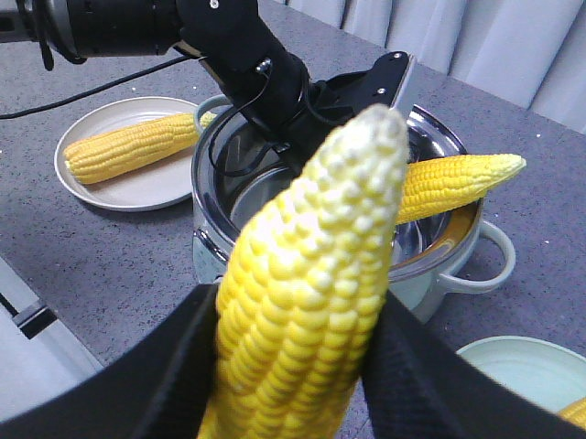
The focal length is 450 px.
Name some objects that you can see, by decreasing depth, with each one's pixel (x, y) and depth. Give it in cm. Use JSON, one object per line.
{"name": "white plate", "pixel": [166, 182], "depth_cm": 52.3}
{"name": "white plate", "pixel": [551, 376], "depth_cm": 38.3}
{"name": "pale green cooking pot", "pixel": [428, 254], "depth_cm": 32.5}

